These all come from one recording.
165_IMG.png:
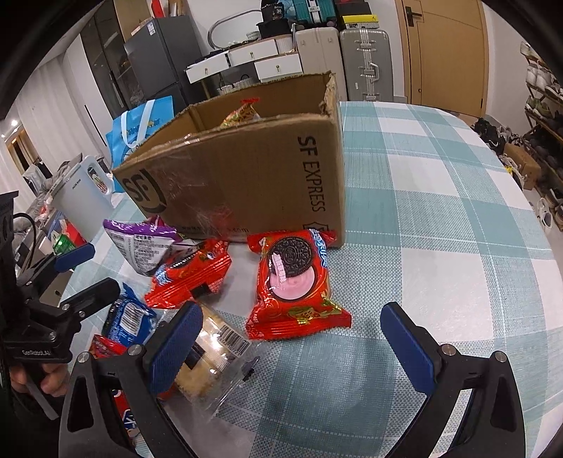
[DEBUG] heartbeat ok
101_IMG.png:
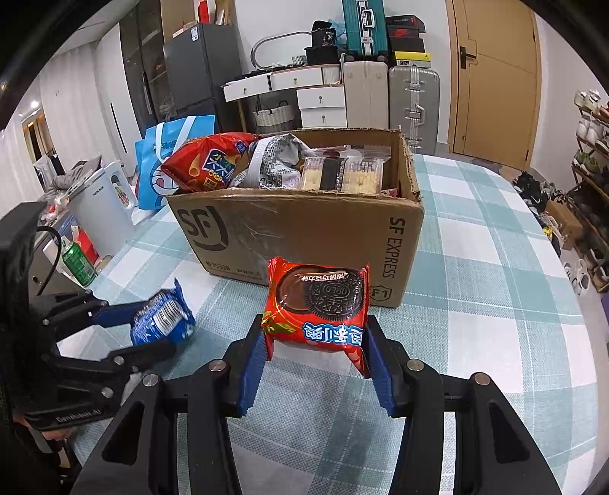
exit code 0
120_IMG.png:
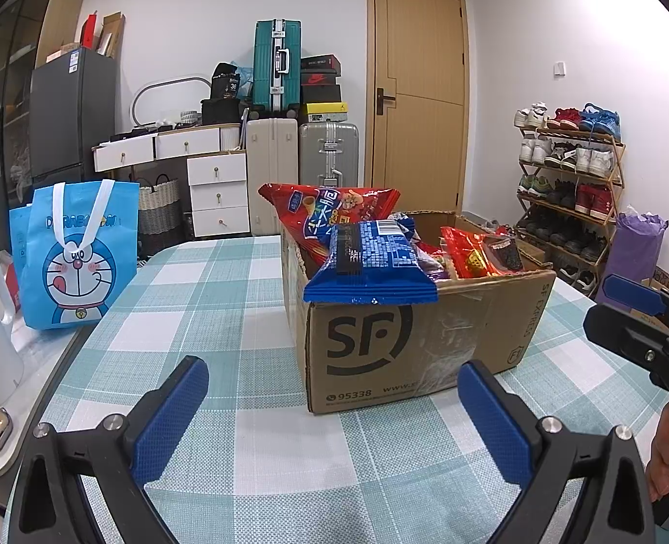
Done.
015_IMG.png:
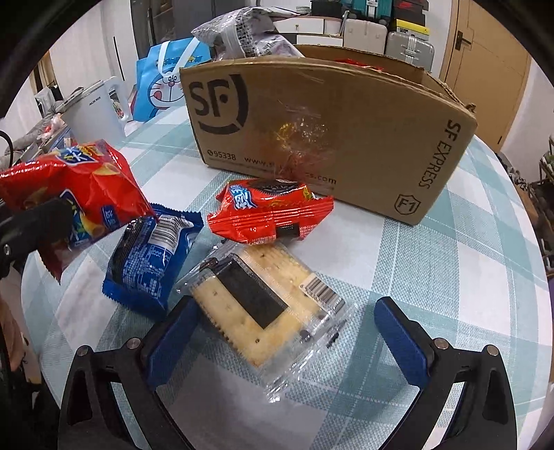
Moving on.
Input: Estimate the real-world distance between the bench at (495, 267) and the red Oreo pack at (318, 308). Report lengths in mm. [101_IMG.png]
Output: Approx. 250 mm.
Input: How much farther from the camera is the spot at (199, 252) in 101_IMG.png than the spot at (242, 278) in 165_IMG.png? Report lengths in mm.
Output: 51 mm.
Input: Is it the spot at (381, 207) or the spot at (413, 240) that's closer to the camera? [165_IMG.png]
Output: The spot at (413, 240).
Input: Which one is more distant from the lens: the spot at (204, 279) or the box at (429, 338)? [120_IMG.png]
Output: The spot at (204, 279).
